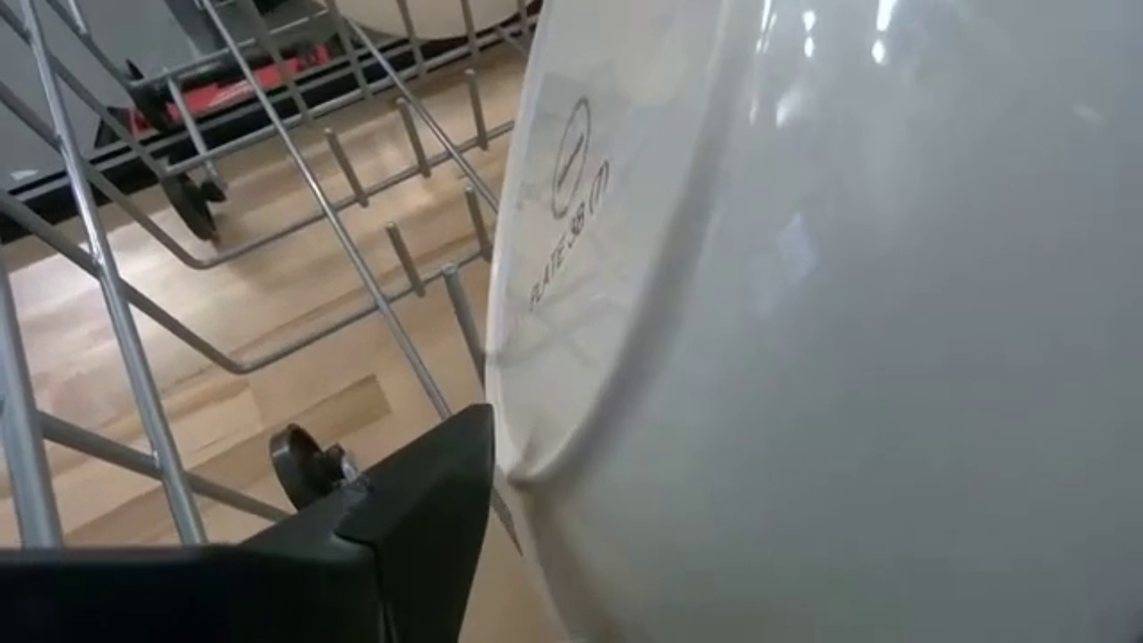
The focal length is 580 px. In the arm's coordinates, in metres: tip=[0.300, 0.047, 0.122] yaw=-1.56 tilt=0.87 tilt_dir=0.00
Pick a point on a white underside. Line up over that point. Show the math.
White underside: at (858, 322)
Going straight down, the gripper lands at: (601, 547)
Offset right in the image ≈ 0.018 m
Offset up in the image ≈ -0.009 m, after correcting for the viewing angle (in raw pixels, the point is above the landing spot)
Image right, in the arm's axes = (cos(yaw), sin(yaw)) = (cos(-1.56), sin(-1.56)) = (0.011, -1.000)
Image up, in the arm's axes = (-sin(yaw), cos(yaw)) = (1.000, 0.011)
Move = offset right × image right + offset up × image up = 0.018 × (0.011, -1.000) + (-0.009) × (1.000, 0.011) = (-0.009, -0.018) m
Target = tip + move = (0.300, 0.047) + (-0.009, -0.018) = (0.291, 0.029) m
Length of the move = √((-0.009)² + (-0.018)²) = 0.02012 m
Lined up before the move (within 0.02 m)? 0.02012 ≥ 0.02, so no
